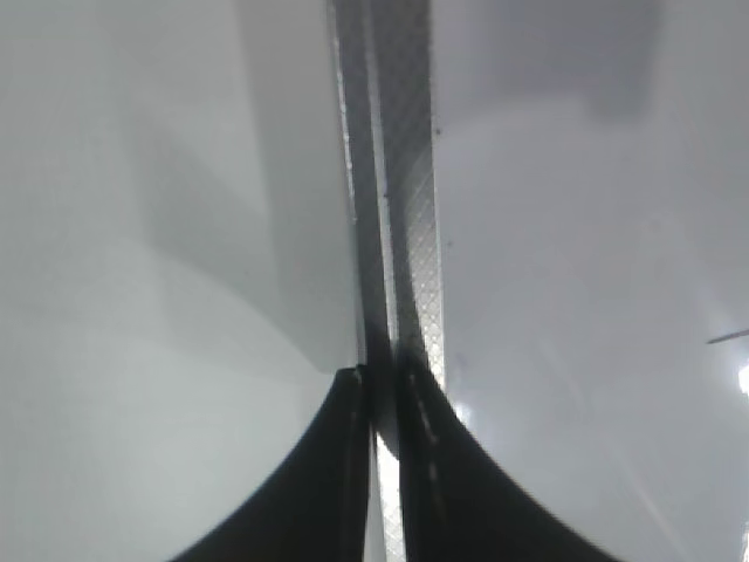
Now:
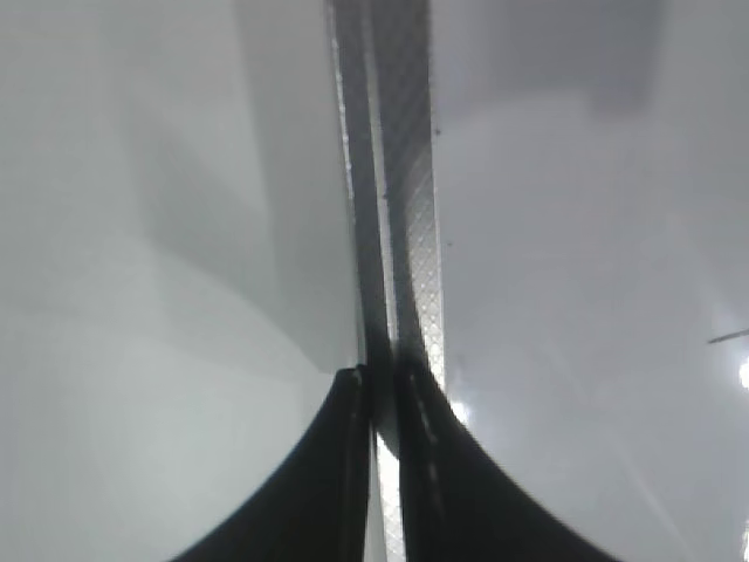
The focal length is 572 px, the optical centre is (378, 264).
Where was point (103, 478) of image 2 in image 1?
[105, 482]
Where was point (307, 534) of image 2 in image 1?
on the gripper
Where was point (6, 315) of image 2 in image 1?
[10, 320]
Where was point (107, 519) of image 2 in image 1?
[108, 523]
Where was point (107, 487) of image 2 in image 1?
[108, 492]
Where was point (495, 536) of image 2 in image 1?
on the gripper
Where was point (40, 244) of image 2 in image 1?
[44, 249]
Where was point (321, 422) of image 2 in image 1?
on the gripper
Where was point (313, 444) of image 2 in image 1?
on the gripper
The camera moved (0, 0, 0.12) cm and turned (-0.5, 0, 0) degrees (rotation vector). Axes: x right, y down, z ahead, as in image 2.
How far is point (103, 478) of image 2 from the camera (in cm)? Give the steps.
Match in image 1: (105, 482)
Lens distortion: small
Corrected for the turn = (105, 482) rotated by (0.5, 0, 0) degrees = (106, 476)
Shift in x = 106 - 103 = 3 px, too small to triangulate
Depth by eye ≈ 14.7 cm
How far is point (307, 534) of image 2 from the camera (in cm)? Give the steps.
Match in image 1: it moves with the camera, so can't triangulate
Depth by eye ≈ 6.6 cm
